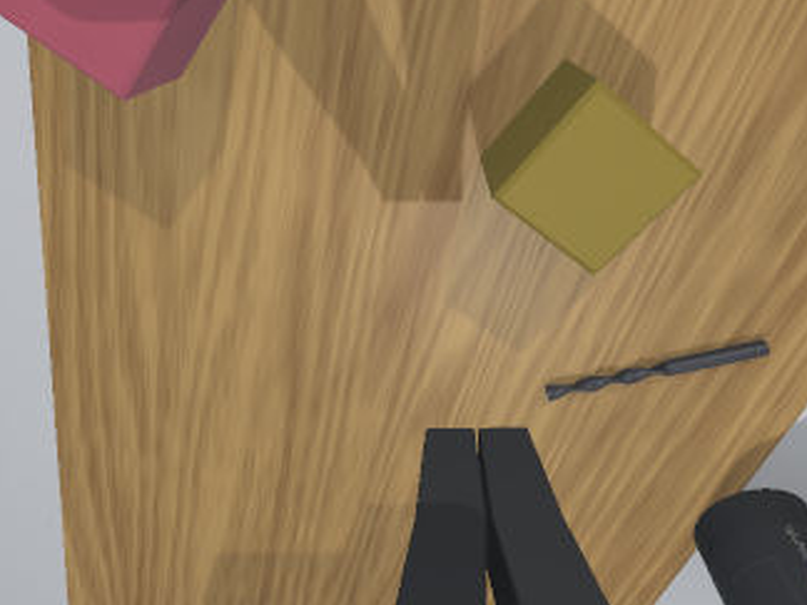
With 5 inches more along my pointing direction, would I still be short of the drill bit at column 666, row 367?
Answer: no
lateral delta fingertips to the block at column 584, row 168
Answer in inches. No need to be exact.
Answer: right 1 inch
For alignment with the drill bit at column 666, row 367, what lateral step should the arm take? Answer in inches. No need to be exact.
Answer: right 3 inches
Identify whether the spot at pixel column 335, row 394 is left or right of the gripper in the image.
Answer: left
